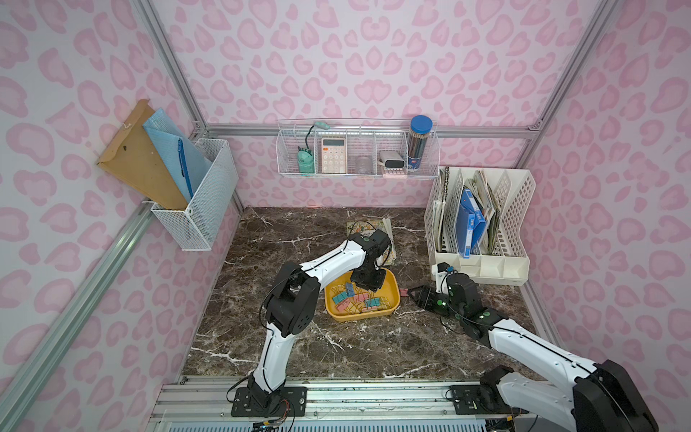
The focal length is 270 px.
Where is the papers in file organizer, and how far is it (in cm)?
(478, 186), 96.8 cm
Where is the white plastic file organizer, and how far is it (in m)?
(474, 226), 0.885 m
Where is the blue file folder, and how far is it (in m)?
(470, 225), 0.883 m
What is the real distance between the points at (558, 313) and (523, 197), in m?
0.418
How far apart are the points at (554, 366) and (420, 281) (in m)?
0.537
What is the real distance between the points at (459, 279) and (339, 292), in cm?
41.9
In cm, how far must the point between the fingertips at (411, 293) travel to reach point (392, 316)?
12.0
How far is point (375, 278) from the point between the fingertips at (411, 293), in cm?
12.9
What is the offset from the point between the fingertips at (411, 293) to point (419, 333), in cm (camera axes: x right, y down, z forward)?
3.0, 13.7, 2.2
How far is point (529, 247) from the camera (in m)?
1.065
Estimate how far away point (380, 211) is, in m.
1.227
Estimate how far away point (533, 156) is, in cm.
102.9
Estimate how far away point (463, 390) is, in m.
0.759
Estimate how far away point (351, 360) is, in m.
0.820
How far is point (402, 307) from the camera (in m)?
0.927
